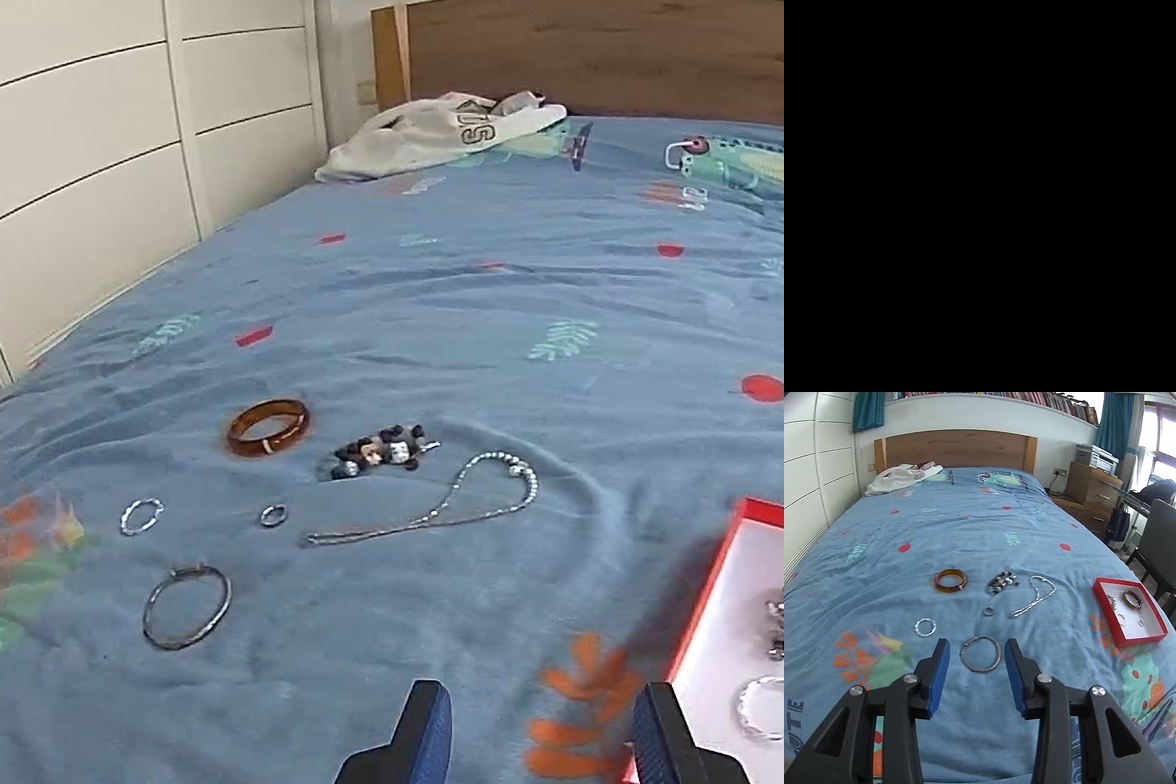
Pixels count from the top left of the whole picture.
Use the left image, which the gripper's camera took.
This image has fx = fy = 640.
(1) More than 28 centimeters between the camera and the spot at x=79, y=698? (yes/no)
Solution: yes
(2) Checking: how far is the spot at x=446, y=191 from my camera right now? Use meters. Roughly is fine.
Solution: 1.27 meters
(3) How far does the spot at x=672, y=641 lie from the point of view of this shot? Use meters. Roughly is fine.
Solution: 0.30 meters
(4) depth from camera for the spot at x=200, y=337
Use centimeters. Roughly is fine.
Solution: 77 centimeters
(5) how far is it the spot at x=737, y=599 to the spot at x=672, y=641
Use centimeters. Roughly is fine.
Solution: 6 centimeters
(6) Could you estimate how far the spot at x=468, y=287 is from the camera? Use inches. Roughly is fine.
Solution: 30 inches
